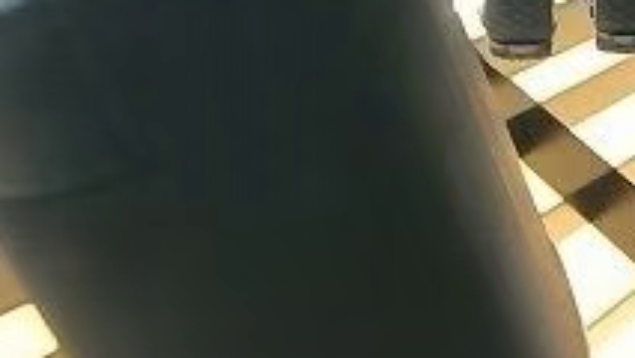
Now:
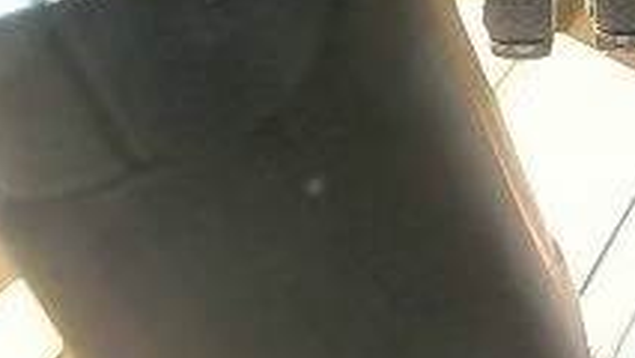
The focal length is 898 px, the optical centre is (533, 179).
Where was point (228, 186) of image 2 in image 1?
on the gripper
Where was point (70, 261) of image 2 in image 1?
on the gripper
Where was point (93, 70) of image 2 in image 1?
on the gripper
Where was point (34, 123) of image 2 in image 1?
on the gripper
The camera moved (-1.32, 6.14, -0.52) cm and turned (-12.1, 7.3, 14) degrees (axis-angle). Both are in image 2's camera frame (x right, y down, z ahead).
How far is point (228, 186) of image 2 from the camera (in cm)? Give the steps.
In image 1: it moves with the camera, so can't triangulate
Depth ≈ 5.6 cm
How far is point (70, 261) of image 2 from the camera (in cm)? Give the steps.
In image 1: it moves with the camera, so can't triangulate
Depth ≈ 5.8 cm
